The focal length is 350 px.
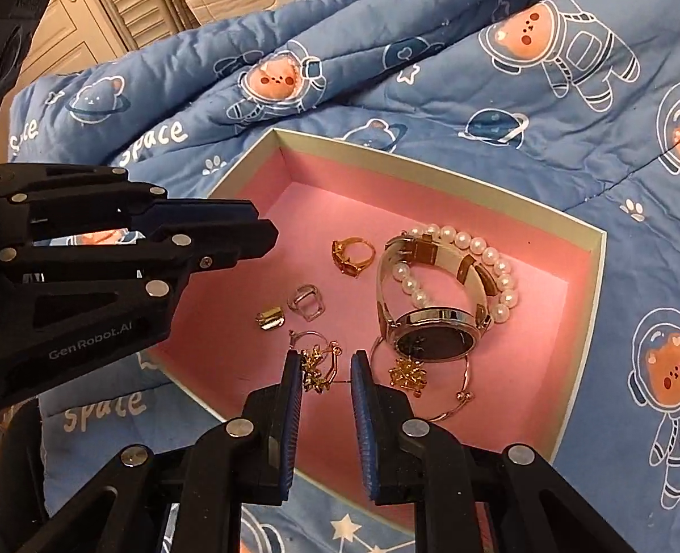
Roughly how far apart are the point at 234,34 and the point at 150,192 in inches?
7.76

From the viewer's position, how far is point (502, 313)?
0.164 meters

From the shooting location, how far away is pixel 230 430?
7.7 centimetres

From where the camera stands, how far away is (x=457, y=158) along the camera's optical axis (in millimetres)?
224

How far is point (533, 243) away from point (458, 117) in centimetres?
12.8

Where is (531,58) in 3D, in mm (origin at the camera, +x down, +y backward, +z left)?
(-143, -173, -129)

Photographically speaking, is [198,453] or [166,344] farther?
[166,344]

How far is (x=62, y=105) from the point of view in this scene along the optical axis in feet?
0.692

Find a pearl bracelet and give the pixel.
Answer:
[485,259]

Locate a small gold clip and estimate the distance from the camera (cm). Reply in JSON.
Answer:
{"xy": [270, 317], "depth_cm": 18.9}

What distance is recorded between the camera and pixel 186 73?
0.768 ft

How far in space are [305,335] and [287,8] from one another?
272 mm

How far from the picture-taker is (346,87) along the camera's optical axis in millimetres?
253

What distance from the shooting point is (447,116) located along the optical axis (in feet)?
0.797

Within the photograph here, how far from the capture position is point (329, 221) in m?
0.216

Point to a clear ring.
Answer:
(306, 300)

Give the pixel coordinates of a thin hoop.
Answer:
[311,340]

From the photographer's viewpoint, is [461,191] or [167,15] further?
[167,15]

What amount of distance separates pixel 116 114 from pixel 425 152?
0.254 metres

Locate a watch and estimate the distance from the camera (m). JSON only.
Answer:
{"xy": [431, 336], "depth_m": 0.143}

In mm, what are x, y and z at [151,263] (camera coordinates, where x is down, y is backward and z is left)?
(-4, -97, 58)

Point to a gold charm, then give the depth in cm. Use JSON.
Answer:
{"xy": [408, 374], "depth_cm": 16.1}

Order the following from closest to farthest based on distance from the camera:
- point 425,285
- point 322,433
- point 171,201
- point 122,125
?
point 171,201
point 322,433
point 425,285
point 122,125
